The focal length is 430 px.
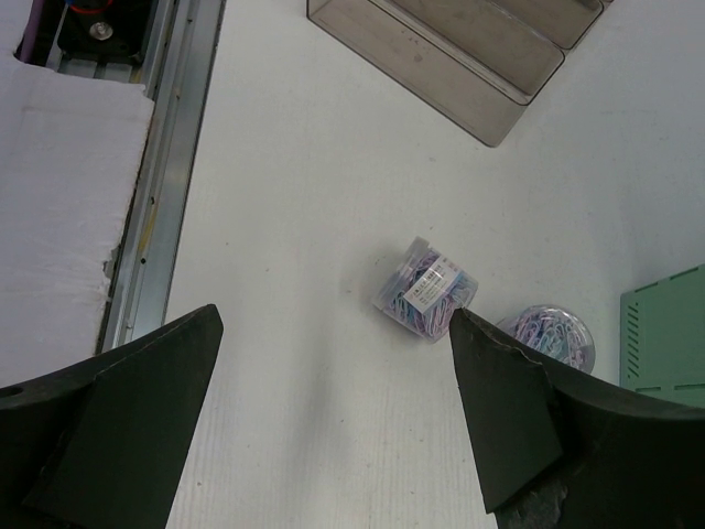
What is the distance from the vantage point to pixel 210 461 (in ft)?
0.945

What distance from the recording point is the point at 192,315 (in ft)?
0.434

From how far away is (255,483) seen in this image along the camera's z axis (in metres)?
0.287

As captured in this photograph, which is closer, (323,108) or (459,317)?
(459,317)

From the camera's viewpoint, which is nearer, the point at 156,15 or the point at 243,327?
the point at 243,327

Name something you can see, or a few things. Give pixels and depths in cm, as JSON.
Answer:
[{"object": "rail", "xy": [165, 165], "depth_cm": 35.8}]

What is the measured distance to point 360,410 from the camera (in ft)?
1.018

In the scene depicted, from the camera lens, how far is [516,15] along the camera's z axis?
45.2 centimetres

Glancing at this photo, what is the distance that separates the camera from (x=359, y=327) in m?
0.329

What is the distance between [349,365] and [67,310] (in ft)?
0.675

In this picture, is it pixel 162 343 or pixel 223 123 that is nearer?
pixel 162 343

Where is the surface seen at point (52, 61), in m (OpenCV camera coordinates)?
(-0.263, -0.184, 0.373)

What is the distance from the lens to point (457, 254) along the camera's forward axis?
0.359 metres

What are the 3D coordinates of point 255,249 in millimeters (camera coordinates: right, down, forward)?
(-77, -17, 339)

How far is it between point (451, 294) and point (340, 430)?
12.3 centimetres

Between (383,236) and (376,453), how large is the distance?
16.6cm

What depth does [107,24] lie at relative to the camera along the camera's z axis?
37.9 cm

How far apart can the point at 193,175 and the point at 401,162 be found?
177 mm
